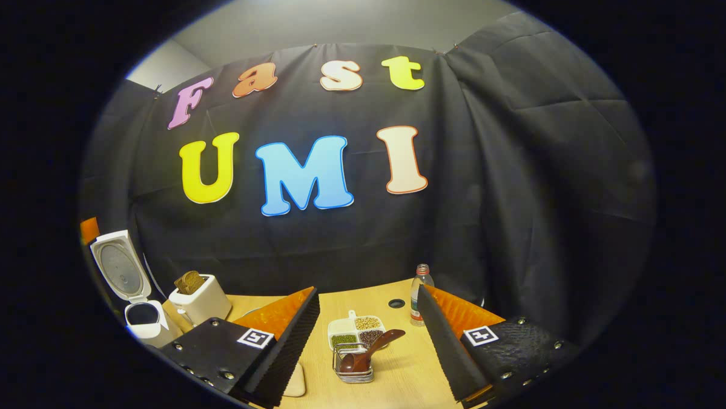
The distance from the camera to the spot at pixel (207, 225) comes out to 57 centimeters.
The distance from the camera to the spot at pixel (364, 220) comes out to 68 centimeters.
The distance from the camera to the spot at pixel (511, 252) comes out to 54 centimeters.
